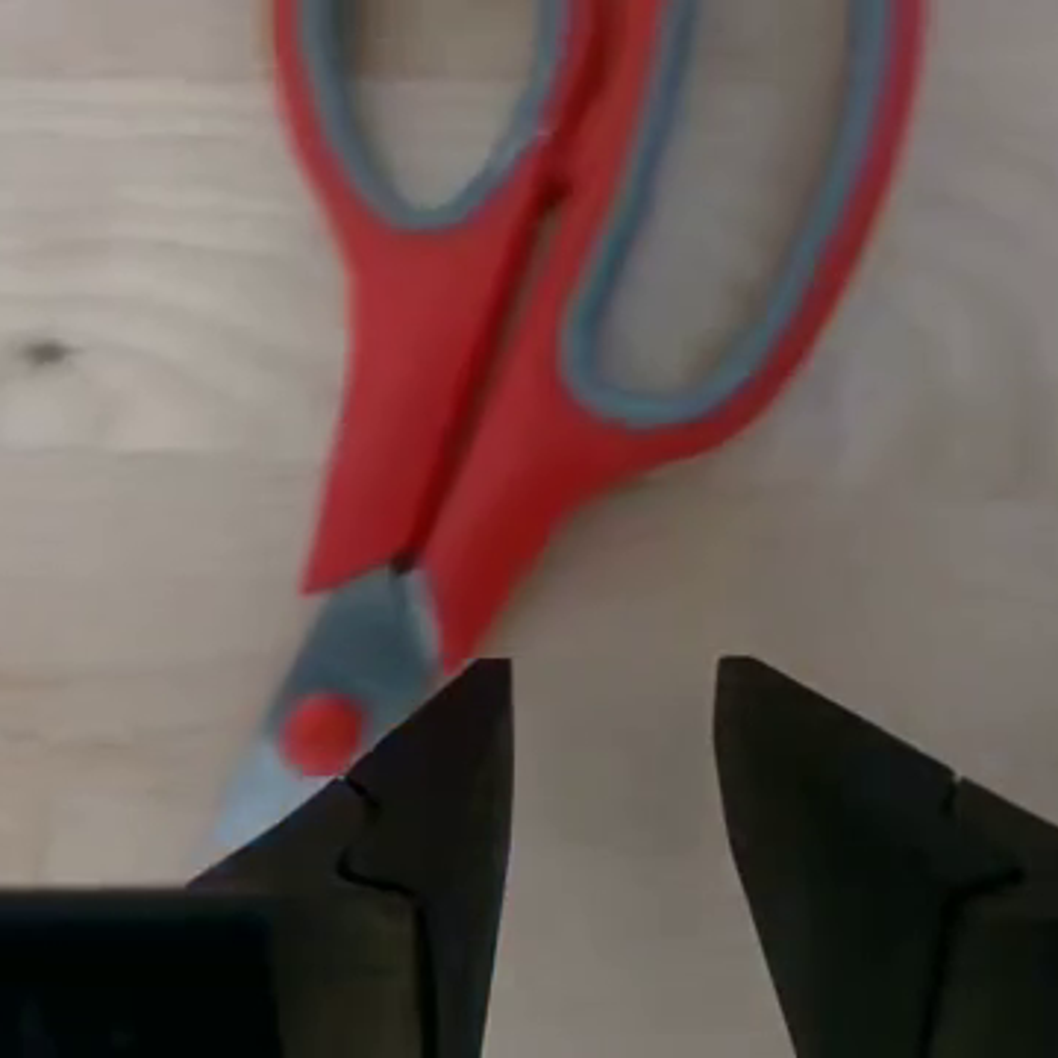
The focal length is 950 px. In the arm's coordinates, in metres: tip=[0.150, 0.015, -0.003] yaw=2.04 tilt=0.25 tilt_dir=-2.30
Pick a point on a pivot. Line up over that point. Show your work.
Pivot: pixel (321, 721)
Spot straight below the gripper: (610, 665)
Error right in the picture ≈ -0.037 m
Error up in the picture ≈ -0.007 m
Picture right, in the arm's axes = (cos(yaw), sin(yaw)) = (cos(2.04), sin(2.04)) = (-0.452, 0.892)
Picture up, in the arm's axes = (-sin(yaw), cos(yaw)) = (-0.892, -0.452)
Move = error right · picture right + error up · picture up = -0.037 · (-0.452, 0.892) + (-0.007) · (-0.892, -0.452) = (0.023, -0.030) m
New position = tip + move = (0.150, 0.015) + (0.023, -0.030) = (0.173, -0.015) m
Distance to move = √(0.023² + (-0.030)²) = 0.038 m
Lined up already (within 0.02 m)? 0.038 ≥ 0.02, so no
